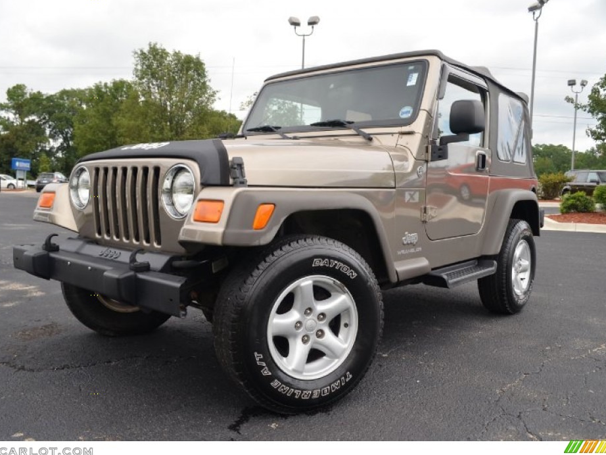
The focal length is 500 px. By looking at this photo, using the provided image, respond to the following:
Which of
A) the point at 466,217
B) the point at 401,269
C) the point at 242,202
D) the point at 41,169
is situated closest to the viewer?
the point at 242,202

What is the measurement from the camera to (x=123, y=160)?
9.14 ft

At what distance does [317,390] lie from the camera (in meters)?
2.57

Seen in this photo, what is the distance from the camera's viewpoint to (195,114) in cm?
2681

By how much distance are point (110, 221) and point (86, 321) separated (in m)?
1.13

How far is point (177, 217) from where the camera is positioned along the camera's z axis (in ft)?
8.26

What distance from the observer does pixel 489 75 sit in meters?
4.25

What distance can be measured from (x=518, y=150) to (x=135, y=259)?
152 inches

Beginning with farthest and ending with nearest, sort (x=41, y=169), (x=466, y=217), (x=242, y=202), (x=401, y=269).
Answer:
(x=41, y=169), (x=466, y=217), (x=401, y=269), (x=242, y=202)

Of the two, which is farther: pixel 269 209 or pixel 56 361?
pixel 56 361

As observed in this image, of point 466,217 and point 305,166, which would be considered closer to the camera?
point 305,166

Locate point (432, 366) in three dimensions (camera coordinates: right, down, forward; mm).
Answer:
(842, 906, 3305)

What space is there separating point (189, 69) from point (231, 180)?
88.8ft

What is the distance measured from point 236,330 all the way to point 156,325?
69.7 inches

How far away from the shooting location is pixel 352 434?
2409mm

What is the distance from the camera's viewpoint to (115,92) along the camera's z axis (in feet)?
162

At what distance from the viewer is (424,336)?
12.9 feet

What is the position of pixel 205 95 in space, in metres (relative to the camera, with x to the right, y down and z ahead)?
(-5.33, -7.20, 27.23)

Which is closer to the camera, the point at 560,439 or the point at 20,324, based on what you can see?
the point at 560,439

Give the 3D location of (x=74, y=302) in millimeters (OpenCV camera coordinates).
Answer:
(-1621, 529, 3552)

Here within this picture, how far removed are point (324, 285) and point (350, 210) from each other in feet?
1.59

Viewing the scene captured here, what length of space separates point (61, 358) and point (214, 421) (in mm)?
1425

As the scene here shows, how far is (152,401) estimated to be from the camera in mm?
2721
